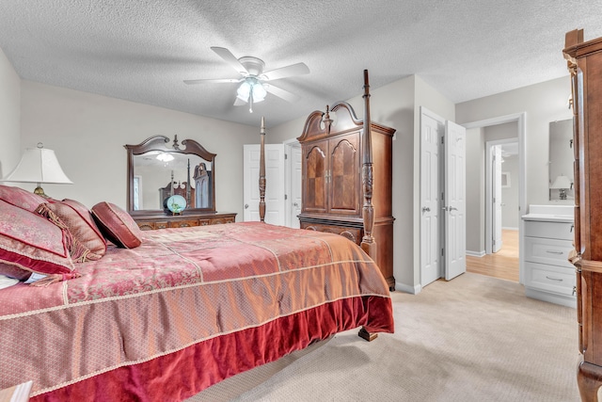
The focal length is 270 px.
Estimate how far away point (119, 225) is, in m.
1.67
